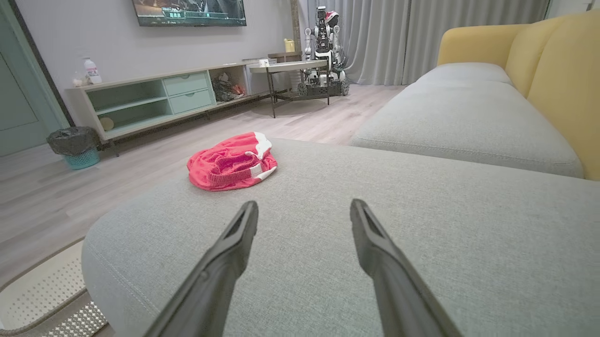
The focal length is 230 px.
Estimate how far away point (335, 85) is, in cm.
302.8
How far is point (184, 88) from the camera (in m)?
2.09
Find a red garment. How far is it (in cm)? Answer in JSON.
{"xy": [213, 166], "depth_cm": 43.2}
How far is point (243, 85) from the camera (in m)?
2.65
